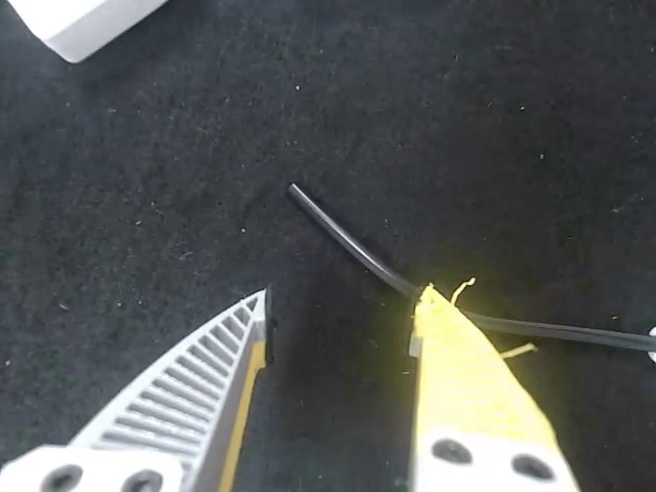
the spot at (599, 220)–the spot at (112, 180) distance (centimeters)	16.0
the spot at (404, 259) distance to camera (centimeters)	15.2
range to the spot at (599, 220) (centimeters)	15.7
the spot at (112, 180) camera distance (centimeters)	14.9
the spot at (484, 309) z distance from camera (centimeters)	15.3
measured depth of the spot at (596, 299) (centimeters)	15.5
the spot at (122, 347) depth from viewpoint (centimeters)	14.6
